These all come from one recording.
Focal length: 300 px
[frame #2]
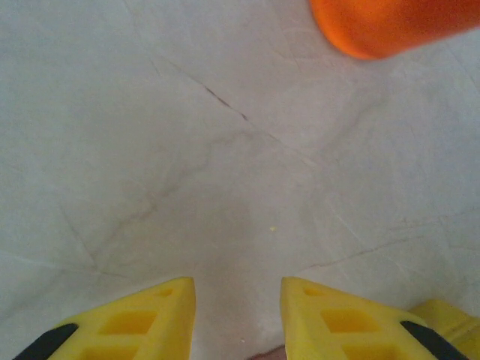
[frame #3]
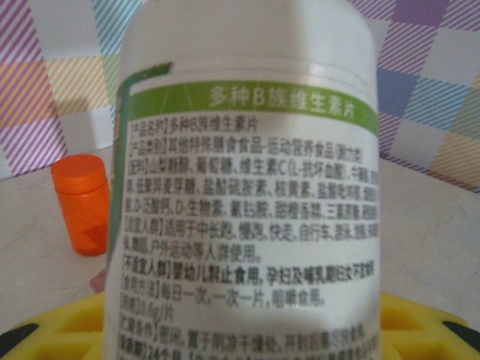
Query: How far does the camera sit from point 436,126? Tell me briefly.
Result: The camera is separated from point 436,126 by 23.3 inches.
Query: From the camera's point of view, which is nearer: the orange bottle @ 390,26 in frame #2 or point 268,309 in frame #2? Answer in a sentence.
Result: Of the orange bottle @ 390,26 in frame #2 and point 268,309 in frame #2, the one in front from the camera's view is the orange bottle @ 390,26 in frame #2.
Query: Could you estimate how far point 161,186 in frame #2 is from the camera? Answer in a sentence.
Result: From the lens, point 161,186 in frame #2 is about 3.8 inches away.
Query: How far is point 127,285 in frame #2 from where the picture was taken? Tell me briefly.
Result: The depth of point 127,285 in frame #2 is 3.9 inches.
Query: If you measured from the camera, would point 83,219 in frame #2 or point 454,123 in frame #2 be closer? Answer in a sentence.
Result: Of point 83,219 in frame #2 and point 454,123 in frame #2, the camera is closer to point 83,219 in frame #2.
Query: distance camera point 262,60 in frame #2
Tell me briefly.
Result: Point 262,60 in frame #2 sits 4.0 inches from the camera.
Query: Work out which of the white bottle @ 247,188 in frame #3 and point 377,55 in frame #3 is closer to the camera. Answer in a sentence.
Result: Between point 377,55 in frame #3 and the white bottle @ 247,188 in frame #3, the nearer to the camera turns out to be the white bottle @ 247,188 in frame #3.
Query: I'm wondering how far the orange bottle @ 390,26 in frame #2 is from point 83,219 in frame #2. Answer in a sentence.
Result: Measured point to point, point 83,219 in frame #2 and the orange bottle @ 390,26 in frame #2 are 4.3 inches apart.
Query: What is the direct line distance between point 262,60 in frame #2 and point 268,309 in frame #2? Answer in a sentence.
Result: Between point 262,60 in frame #2 and point 268,309 in frame #2, the distance is 3.7 inches.
